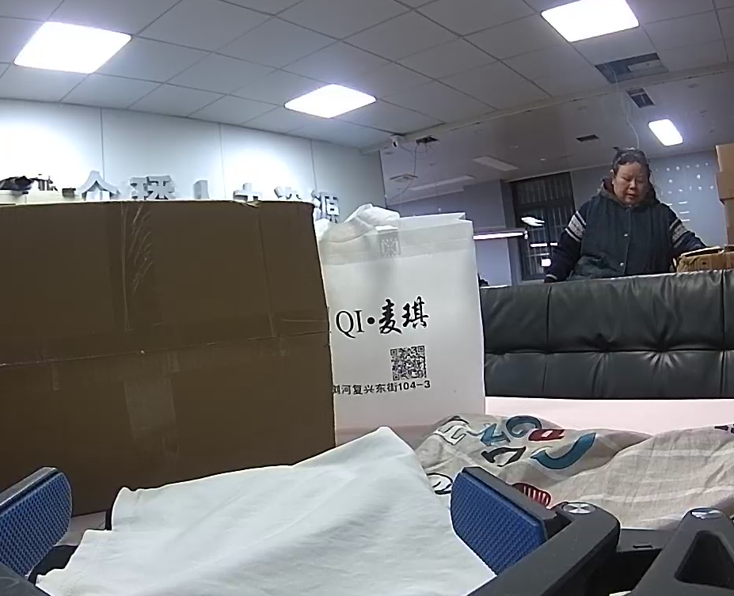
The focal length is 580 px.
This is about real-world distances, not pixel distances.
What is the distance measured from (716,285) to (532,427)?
1142mm

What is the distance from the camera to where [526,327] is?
1.80 m

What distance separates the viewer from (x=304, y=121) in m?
5.07

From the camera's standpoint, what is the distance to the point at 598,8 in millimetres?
3322

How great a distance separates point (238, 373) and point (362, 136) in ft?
17.39

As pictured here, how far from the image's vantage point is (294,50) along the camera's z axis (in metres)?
3.75

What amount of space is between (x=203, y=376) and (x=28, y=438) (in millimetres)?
172

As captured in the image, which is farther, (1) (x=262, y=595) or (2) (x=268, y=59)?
(2) (x=268, y=59)

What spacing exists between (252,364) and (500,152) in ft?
18.11

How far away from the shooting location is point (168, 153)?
447.0 centimetres

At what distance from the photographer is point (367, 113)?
5029 millimetres

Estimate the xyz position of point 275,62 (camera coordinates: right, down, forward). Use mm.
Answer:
(-591, -1661, 3878)

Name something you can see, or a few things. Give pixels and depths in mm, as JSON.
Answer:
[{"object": "white bag", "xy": [405, 328], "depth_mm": 725}, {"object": "white garment", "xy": [278, 537], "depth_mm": 294}, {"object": "patterned bedsheet", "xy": [713, 486], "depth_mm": 306}, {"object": "black sofa", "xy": [697, 328], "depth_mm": 1377}]

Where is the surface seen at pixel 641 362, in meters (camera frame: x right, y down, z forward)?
(0.754, 0.160, 1.476)

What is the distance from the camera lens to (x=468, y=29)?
3.66m

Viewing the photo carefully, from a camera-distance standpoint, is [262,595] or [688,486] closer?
[262,595]

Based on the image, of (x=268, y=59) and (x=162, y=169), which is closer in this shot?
(x=268, y=59)

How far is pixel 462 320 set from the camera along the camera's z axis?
729 millimetres
